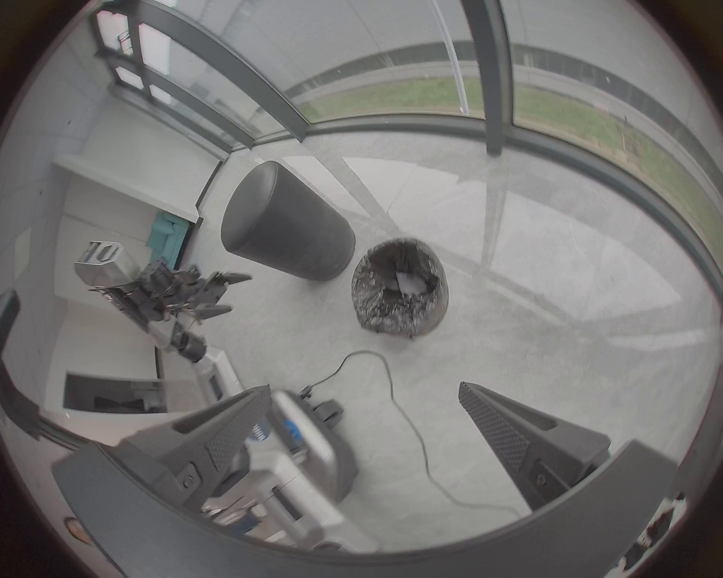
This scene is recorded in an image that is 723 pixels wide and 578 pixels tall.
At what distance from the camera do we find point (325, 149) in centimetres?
116.5

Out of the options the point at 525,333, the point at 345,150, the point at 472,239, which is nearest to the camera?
the point at 525,333

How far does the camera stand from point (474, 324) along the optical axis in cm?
55.0

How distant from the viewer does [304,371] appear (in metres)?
0.823

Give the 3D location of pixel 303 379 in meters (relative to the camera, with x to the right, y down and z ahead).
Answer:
(-0.262, 0.411, 0.817)

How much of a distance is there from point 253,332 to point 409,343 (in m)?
0.929

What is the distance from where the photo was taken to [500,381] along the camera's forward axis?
0.462 metres

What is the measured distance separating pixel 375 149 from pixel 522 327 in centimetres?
106.5

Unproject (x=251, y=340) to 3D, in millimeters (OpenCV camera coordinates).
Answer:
(-666, 311, 1073)

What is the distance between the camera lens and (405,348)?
63.8 cm

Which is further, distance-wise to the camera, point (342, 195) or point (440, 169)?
point (342, 195)

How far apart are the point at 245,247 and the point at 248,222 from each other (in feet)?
0.236

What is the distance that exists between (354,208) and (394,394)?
81.1cm

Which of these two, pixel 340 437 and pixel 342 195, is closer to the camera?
pixel 340 437

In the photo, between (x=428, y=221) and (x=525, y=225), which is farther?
(x=428, y=221)

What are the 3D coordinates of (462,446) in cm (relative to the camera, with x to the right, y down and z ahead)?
(31.2, 48.5, 45.9)

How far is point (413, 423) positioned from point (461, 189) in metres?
0.863

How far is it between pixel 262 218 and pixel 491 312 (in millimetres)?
706

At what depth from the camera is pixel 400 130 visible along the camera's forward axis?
0.873m

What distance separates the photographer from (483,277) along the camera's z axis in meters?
0.561

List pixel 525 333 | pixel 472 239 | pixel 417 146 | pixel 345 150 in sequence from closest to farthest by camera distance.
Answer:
pixel 525 333
pixel 472 239
pixel 417 146
pixel 345 150

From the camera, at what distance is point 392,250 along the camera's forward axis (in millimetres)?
476

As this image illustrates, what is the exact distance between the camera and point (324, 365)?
783mm
